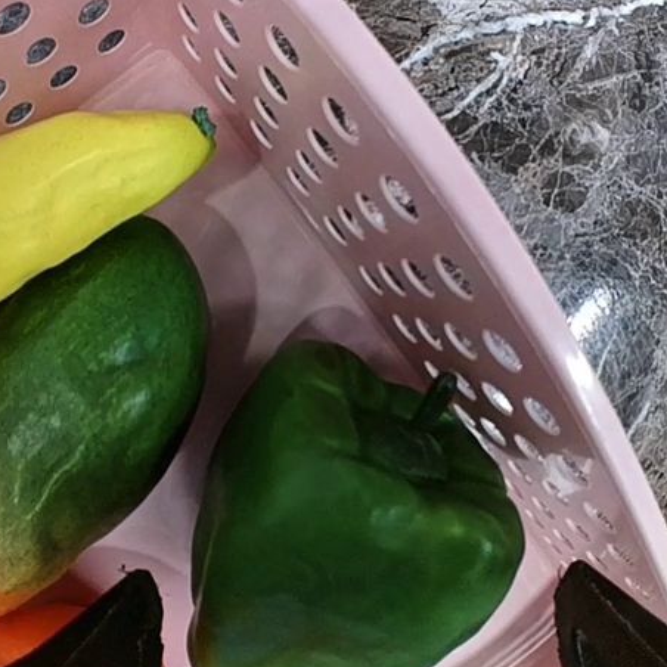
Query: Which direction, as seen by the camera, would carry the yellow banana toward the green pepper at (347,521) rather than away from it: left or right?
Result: right
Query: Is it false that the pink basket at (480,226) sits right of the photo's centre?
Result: no
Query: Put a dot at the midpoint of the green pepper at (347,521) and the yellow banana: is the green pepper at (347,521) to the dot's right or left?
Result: right
